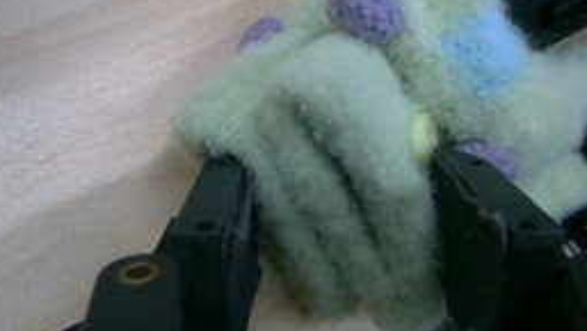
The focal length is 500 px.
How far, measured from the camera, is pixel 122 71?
0.364ft

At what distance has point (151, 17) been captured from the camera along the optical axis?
0.392 feet

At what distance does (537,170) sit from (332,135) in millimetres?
43

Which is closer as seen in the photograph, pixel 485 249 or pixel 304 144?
pixel 485 249

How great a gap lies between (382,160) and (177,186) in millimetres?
44

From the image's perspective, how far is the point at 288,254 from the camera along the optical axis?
0.106 m

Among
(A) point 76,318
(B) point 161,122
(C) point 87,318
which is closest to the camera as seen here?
(C) point 87,318

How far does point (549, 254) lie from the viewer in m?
0.066

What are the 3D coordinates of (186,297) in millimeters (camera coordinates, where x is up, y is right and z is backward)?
(-18, -15, -69)

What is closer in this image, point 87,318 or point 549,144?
point 87,318

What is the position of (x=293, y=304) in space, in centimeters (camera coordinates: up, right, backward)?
(-3.1, 0.0, -11.1)

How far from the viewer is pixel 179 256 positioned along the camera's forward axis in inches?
2.70

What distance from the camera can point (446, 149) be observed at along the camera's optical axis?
9.6 centimetres

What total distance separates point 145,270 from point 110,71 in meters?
0.059

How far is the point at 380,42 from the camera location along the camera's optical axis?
0.336 feet

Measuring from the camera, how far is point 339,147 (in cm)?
9.7

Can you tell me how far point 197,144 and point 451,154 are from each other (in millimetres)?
52

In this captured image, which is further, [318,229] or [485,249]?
[318,229]

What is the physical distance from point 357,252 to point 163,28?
0.230ft

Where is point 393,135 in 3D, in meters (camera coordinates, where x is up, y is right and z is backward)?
(0.006, 0.020, -0.097)

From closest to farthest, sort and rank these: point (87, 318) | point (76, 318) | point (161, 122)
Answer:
point (87, 318) → point (76, 318) → point (161, 122)

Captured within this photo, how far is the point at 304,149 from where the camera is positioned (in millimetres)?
100

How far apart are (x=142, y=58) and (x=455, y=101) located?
0.071 meters
